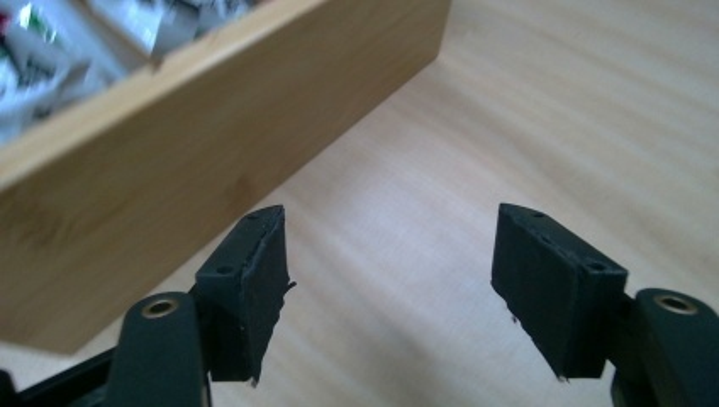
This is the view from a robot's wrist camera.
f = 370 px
Query: I'd like the distance from the camera to point (x=175, y=138). Give it in cm. A rough figure will do.
Result: 11
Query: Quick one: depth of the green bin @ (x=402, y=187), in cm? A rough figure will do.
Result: Not found.
Query: Give a pixel on any box wall, and its distance along the optical axis in cm.
Result: (x=211, y=161), 13 cm
